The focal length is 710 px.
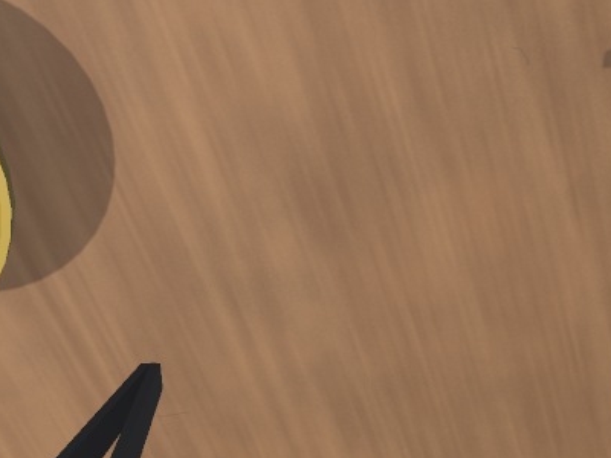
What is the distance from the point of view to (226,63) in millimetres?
233

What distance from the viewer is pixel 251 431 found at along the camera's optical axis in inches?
11.61

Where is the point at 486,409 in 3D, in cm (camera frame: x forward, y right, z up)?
(28.9, 7.3, -7.3)

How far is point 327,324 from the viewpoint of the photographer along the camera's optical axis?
27.3 centimetres

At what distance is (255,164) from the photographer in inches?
9.73

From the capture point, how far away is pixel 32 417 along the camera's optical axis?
29.3cm

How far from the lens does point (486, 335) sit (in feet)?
0.90

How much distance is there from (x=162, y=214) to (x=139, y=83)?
4.7 centimetres

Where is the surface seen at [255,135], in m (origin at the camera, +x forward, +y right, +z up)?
(0.243, -0.017, 0.032)

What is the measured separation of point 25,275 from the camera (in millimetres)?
267

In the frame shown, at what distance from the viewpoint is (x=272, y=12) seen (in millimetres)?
226

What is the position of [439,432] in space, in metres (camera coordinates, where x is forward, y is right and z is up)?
(0.294, 0.055, -0.083)

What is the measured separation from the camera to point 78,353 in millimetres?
280
